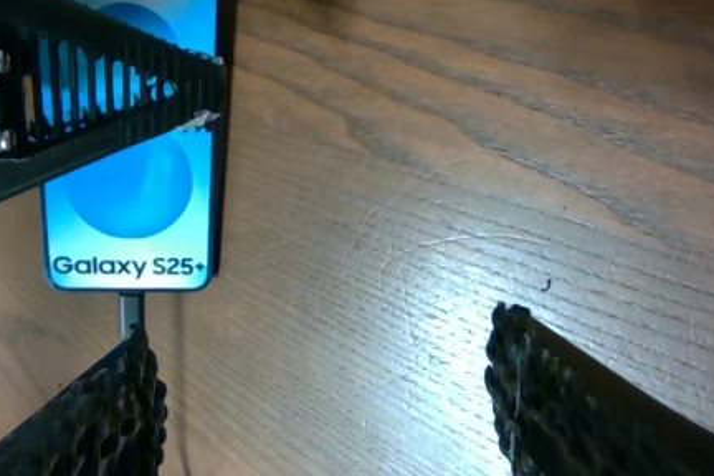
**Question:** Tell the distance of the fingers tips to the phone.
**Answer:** Approximately 16.5 cm

